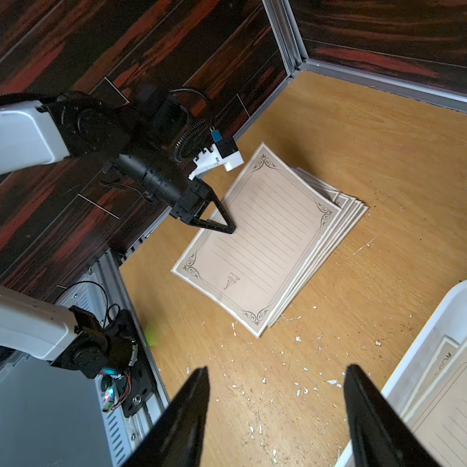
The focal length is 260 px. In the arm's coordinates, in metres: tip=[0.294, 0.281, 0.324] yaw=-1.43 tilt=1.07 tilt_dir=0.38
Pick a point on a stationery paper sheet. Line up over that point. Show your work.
Stationery paper sheet: at (267, 242)
Spot straight below the gripper: (365, 398)
Offset right in the image ~ -0.134 m
Offset up in the image ~ 0.236 m
Image right, in the arm's axes = (cos(yaw), sin(yaw)) = (cos(-1.43), sin(-1.43)) = (0.140, -0.990)
Image up, in the arm's axes = (-sin(yaw), cos(yaw)) = (0.990, 0.140)
Move = offset right * image right + offset up * image up = -0.134 * (0.140, -0.990) + 0.236 * (0.990, 0.140) = (0.215, 0.166) m
Target = tip + move = (0.294, 0.281) + (0.215, 0.166) = (0.509, 0.447) m
Length of the move = sqrt(0.215**2 + 0.166**2) = 0.272 m
Lined up to begin with (within 0.02 m)? 0.272 >= 0.02, so no
